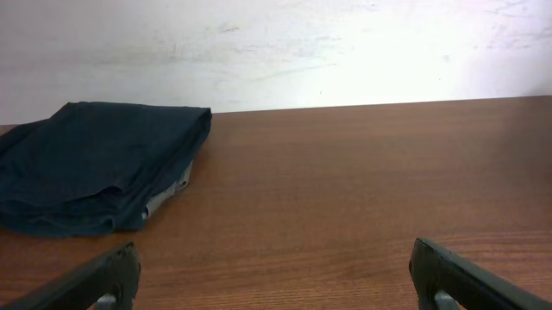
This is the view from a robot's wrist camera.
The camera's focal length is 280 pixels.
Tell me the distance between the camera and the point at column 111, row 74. The camera is 22.2 in from the point at column 111, row 74.
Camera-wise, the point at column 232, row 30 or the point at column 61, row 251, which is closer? The point at column 61, row 251 is the nearer one.
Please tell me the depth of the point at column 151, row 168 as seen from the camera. About 14.1 in from the camera.
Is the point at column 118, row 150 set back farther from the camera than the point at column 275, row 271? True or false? True.
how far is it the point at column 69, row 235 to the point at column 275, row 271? They're about 9.6 in apart.
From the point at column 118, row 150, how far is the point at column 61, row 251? 5.3 in or so.
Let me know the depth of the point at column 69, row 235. It's roughly 12.6 in from the lens.
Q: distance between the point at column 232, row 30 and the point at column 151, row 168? Around 12.6 in, point to point.
